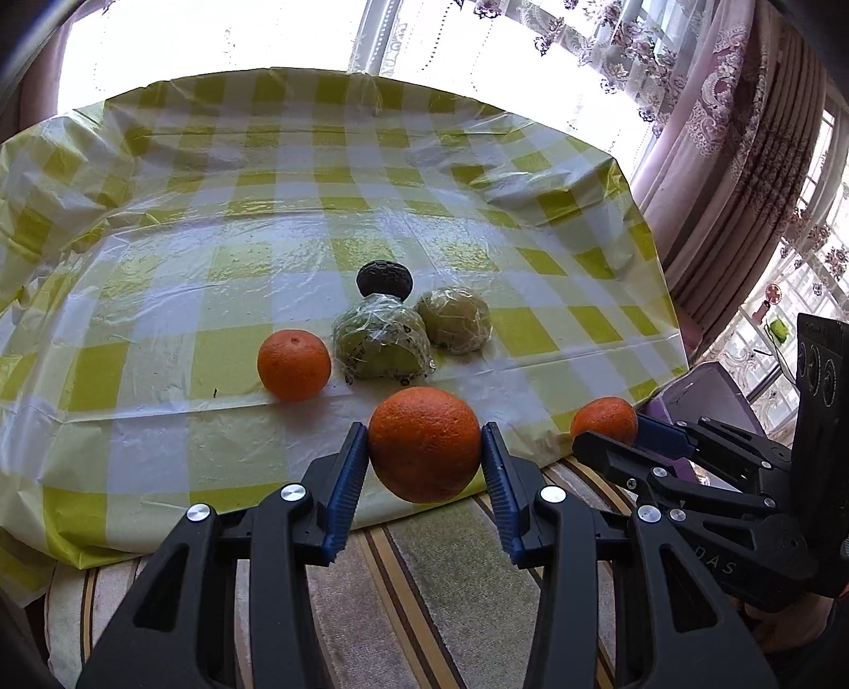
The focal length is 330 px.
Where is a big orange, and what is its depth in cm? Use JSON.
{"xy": [423, 431], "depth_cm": 10.5}
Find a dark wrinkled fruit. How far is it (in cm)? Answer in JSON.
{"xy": [378, 276], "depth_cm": 21.6}
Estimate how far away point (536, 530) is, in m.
0.067
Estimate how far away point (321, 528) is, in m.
0.069
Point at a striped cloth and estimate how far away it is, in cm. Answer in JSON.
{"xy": [423, 601], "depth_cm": 10.8}
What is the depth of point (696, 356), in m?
1.289
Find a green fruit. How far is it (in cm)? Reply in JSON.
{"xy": [455, 317], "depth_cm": 22.4}
